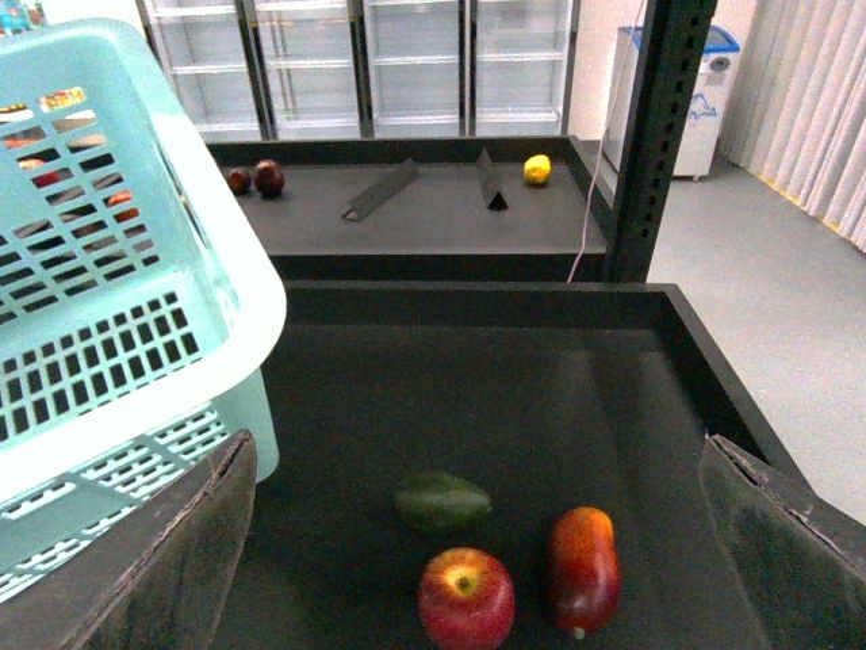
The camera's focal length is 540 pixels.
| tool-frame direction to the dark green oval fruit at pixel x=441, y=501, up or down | down |
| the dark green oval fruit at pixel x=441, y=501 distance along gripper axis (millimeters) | 297 |
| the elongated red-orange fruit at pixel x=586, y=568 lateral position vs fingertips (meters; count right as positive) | 0.12 |
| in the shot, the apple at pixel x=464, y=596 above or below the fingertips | below |
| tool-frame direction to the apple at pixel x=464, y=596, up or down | down |
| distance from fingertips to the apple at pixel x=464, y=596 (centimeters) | 38 |
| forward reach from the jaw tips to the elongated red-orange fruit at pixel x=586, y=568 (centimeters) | 22 |
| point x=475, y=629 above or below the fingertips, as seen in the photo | below |
